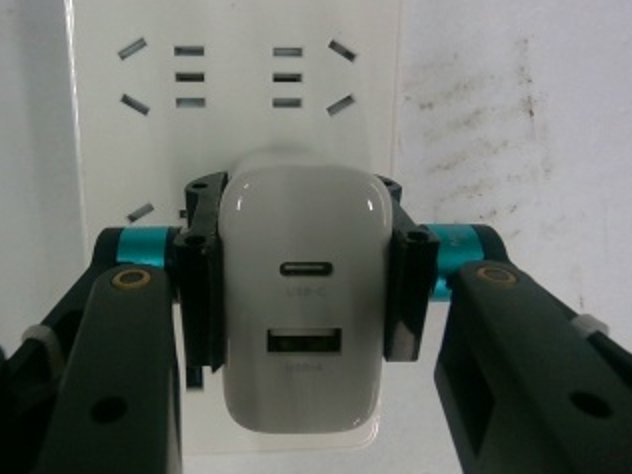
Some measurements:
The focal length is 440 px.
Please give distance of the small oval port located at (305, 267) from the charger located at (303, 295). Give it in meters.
0.006 meters
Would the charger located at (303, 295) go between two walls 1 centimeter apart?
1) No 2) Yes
1
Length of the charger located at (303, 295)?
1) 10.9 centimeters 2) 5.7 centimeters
2
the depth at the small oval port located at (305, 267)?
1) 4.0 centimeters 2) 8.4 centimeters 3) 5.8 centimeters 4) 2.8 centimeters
2
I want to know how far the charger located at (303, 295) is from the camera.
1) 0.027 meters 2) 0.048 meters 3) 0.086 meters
3
